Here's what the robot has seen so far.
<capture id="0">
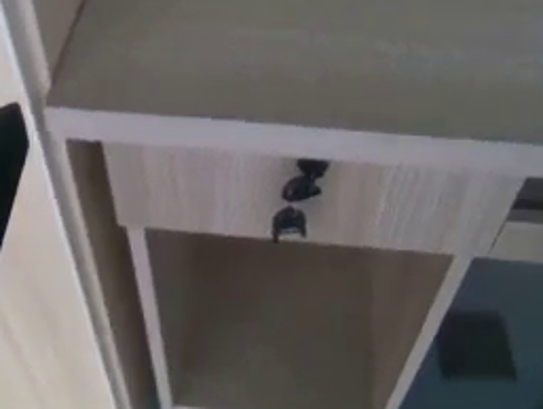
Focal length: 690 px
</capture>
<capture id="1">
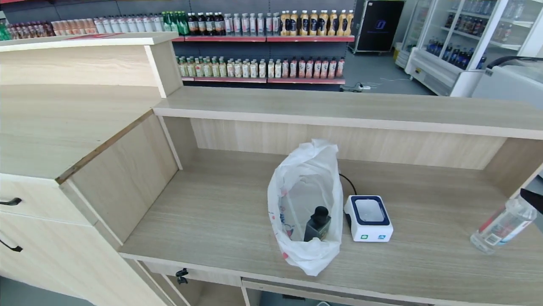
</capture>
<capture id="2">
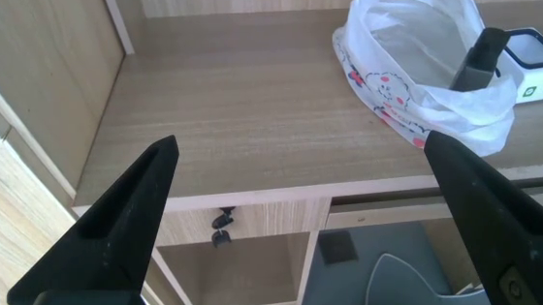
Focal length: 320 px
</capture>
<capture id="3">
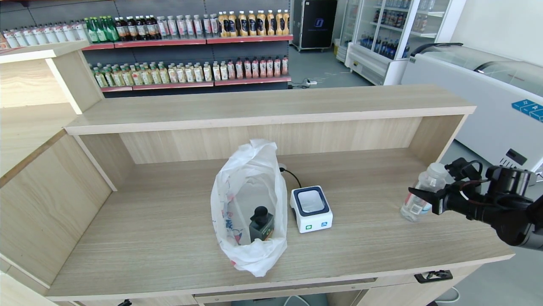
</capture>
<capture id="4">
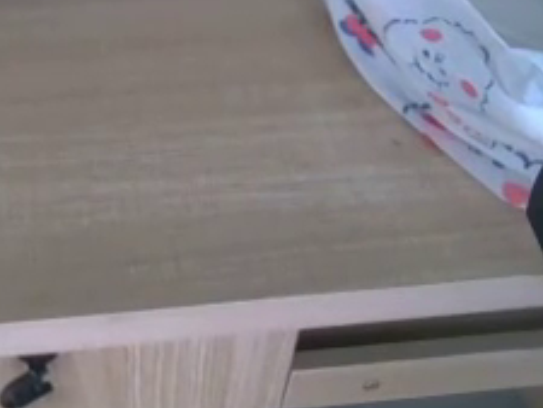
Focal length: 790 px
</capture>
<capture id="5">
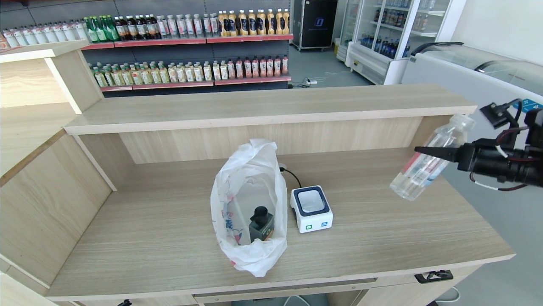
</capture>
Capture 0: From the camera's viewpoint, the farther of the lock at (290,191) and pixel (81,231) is pixel (81,231).
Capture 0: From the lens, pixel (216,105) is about 0.419 m away.
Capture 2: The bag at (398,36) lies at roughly 0.568 m from the camera.
